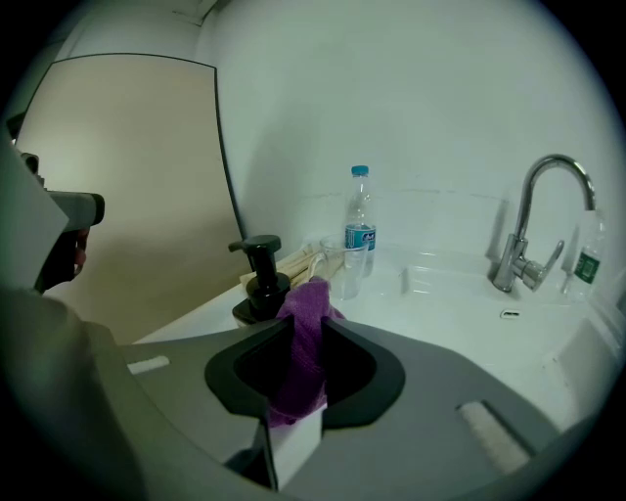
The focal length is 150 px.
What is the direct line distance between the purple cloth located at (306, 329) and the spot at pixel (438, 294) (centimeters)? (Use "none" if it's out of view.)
Looks like 27.1 cm.
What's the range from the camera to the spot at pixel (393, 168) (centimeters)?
Depth: 27.6 cm.
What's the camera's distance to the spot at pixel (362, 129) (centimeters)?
27.6 cm.
